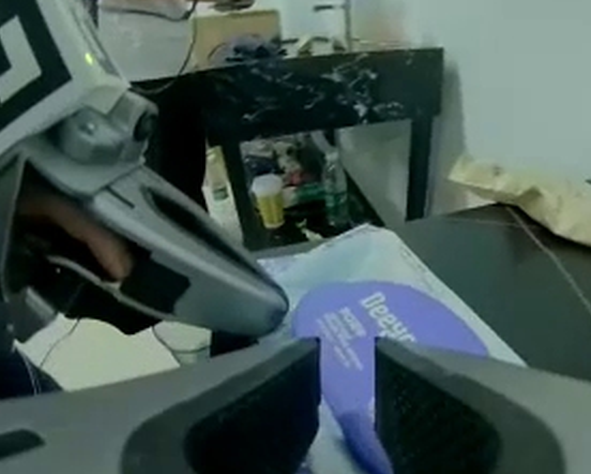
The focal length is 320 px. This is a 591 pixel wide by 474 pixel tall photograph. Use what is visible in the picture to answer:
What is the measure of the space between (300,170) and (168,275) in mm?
1092

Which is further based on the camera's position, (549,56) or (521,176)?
(549,56)

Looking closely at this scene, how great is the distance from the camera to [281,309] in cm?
15.8

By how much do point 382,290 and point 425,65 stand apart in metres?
0.575

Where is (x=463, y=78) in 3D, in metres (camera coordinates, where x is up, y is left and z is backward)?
(0.311, -0.331, -0.536)

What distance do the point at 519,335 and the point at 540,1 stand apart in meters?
0.471

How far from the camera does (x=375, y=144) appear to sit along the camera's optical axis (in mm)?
1047

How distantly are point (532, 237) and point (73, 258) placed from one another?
30.1 cm

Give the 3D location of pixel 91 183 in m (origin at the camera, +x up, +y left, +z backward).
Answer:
(0.017, 0.076, -0.111)

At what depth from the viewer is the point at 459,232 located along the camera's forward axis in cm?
24.3

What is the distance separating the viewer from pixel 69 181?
102 mm

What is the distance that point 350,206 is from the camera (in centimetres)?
98.9

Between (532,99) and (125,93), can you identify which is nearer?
(125,93)

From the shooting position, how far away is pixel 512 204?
0.855 ft

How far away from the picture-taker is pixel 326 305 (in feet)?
0.570

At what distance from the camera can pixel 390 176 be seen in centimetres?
99.3

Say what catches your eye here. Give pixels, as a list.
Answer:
- lid (377, 331)

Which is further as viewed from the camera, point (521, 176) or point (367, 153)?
point (367, 153)
